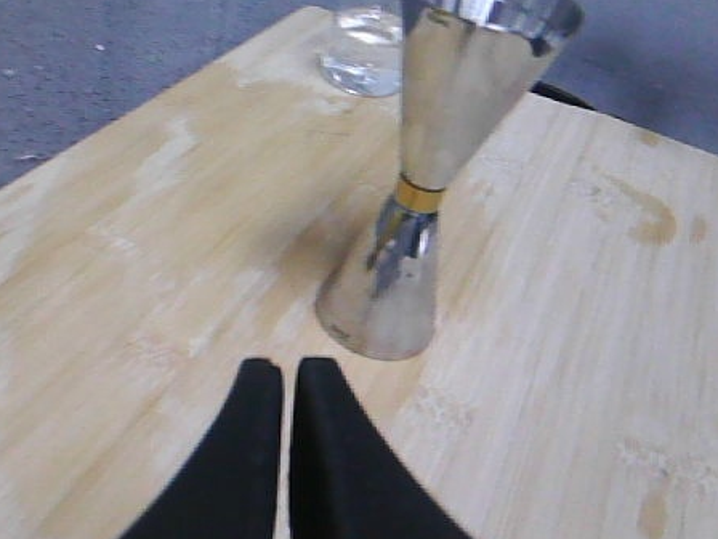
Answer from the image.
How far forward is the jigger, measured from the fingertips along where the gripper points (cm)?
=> 11.2 cm from the fingertips.
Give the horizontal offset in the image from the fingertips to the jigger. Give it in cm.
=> Looks like 4.2 cm to the right.
